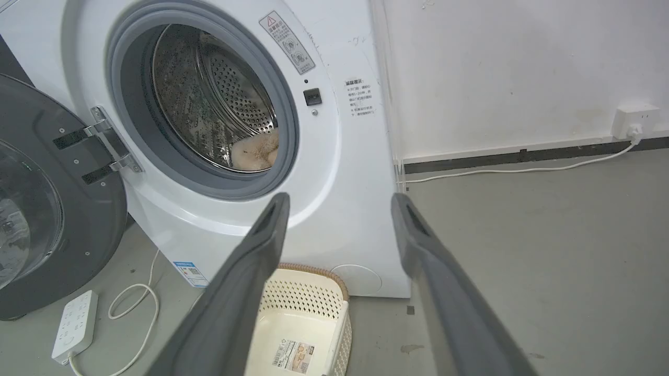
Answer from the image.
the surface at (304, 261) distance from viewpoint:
0.548 metres
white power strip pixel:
(76, 326)
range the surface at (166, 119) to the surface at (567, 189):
1.065 metres
